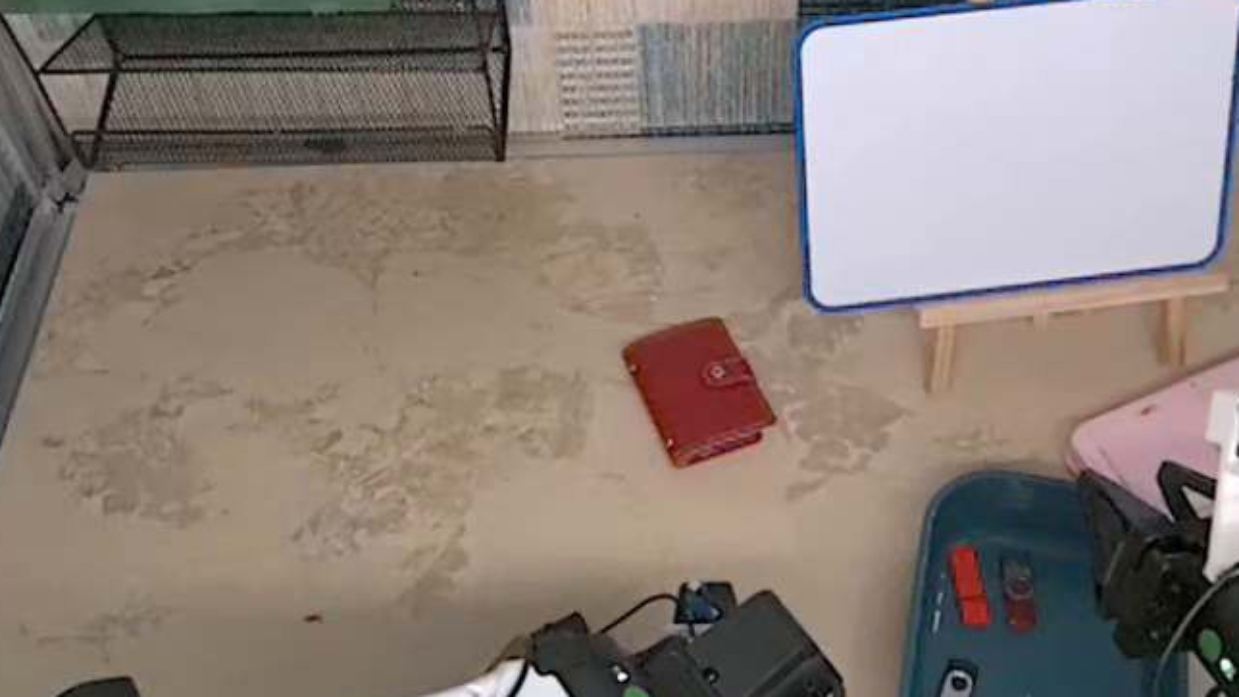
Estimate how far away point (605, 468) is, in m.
1.04
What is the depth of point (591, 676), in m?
0.63
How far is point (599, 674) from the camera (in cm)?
63.2
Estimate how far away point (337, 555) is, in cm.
99.9
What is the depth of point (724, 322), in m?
1.11
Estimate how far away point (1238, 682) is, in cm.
68.3
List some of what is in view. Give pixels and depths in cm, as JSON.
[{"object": "red leather wallet", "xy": [708, 407], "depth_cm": 105.8}]
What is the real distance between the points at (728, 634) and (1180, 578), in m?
0.22
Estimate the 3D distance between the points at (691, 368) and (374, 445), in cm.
23.6
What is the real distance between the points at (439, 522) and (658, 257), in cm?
27.9
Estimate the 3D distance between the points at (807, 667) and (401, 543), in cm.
40.7
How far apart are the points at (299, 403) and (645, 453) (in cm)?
25.9
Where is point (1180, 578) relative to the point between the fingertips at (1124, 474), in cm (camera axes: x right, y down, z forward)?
-0.2, 3.7, -10.1
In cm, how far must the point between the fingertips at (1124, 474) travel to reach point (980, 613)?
19.4
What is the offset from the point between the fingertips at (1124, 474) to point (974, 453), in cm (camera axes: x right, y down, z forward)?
-3.9, 1.5, 23.1
